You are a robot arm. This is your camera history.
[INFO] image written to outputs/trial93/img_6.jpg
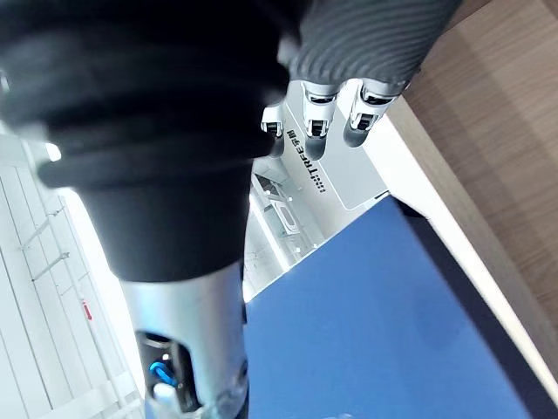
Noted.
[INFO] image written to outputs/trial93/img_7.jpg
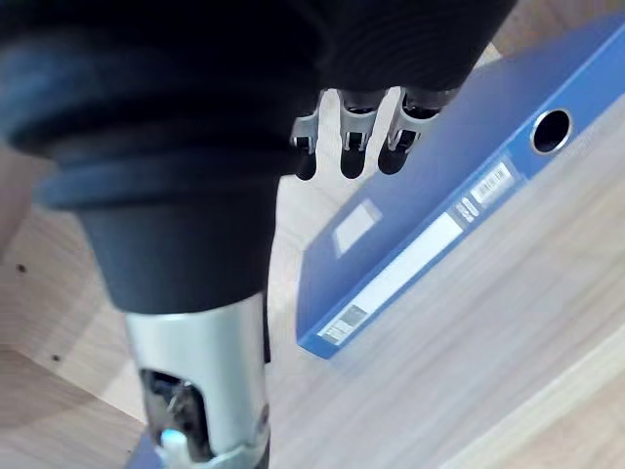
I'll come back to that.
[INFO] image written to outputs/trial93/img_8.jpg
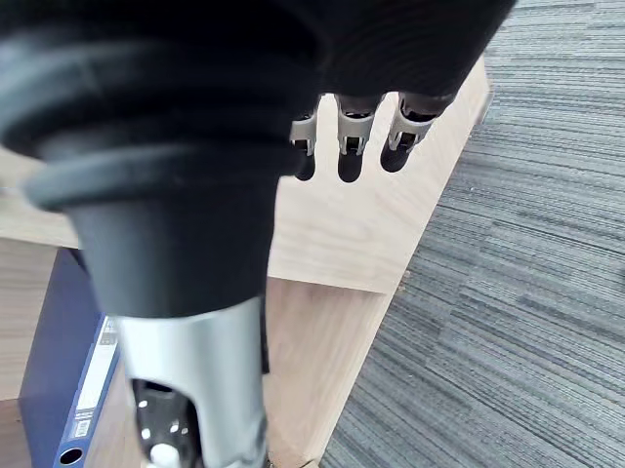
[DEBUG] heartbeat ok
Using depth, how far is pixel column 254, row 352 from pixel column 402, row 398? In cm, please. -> 63.1
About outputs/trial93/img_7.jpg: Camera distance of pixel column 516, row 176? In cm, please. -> 21.6
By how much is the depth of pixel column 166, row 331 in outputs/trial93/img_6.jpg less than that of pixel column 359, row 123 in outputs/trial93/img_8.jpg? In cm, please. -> 7.1
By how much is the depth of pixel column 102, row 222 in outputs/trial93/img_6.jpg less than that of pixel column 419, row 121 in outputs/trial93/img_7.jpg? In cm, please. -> 6.0
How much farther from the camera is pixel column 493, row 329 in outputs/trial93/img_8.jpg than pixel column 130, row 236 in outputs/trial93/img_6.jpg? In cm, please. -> 45.9
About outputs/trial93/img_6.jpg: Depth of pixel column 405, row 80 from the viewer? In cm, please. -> 10.6
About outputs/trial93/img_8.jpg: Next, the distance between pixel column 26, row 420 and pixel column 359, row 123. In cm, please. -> 64.0
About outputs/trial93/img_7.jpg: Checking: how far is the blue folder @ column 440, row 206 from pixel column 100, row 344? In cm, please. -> 53.0
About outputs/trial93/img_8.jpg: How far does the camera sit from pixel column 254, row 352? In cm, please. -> 6.6
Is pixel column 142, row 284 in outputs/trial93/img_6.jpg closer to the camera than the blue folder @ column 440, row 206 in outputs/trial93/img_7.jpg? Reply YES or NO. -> YES.
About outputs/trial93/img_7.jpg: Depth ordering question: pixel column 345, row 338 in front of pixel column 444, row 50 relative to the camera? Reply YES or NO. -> NO.
